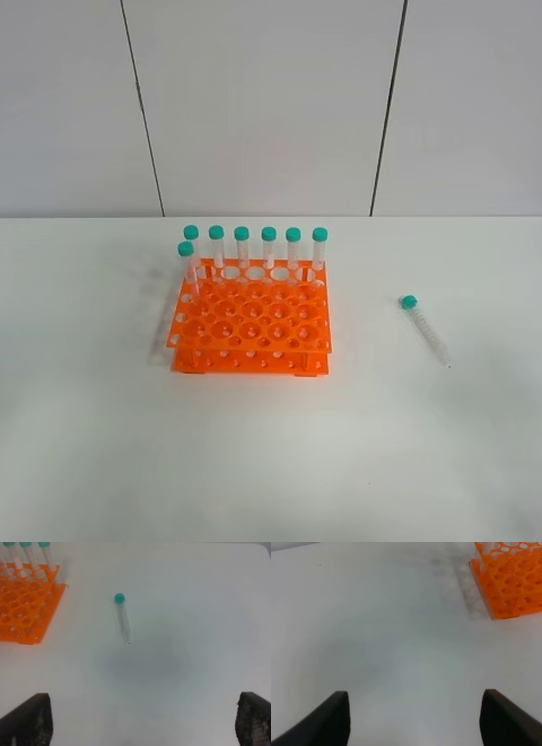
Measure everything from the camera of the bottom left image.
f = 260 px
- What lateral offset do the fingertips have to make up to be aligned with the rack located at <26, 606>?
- left 0.187 metres
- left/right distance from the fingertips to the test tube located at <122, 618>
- left 0.019 metres
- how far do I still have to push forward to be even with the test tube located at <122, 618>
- 0.389 metres
